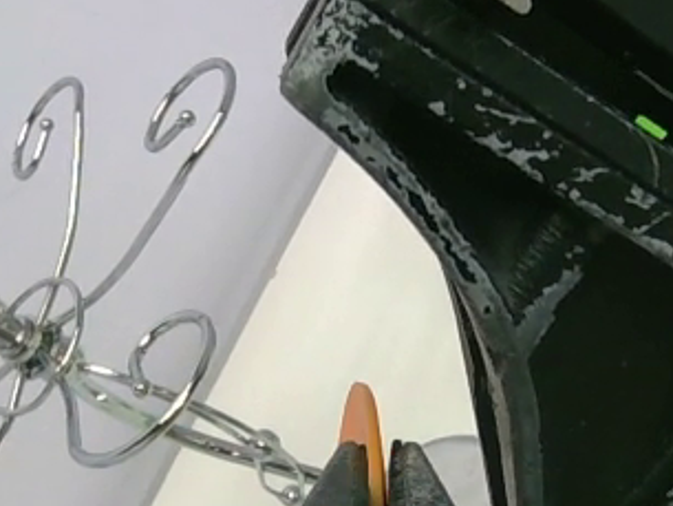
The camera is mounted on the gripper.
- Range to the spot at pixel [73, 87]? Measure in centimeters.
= 67.5
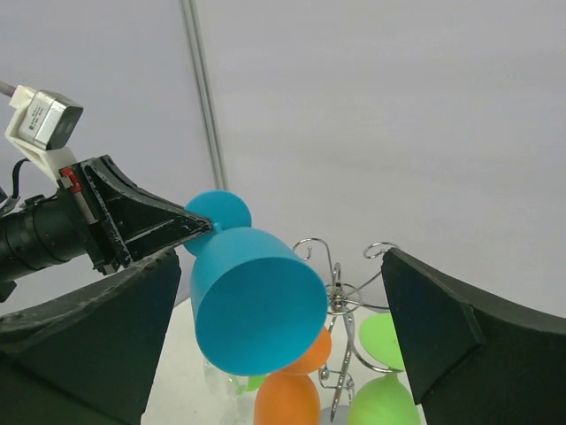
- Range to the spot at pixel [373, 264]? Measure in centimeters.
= 82.6
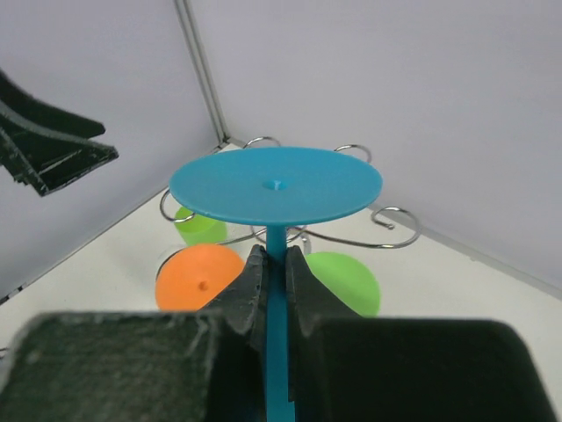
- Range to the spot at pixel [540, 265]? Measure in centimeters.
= 59.2
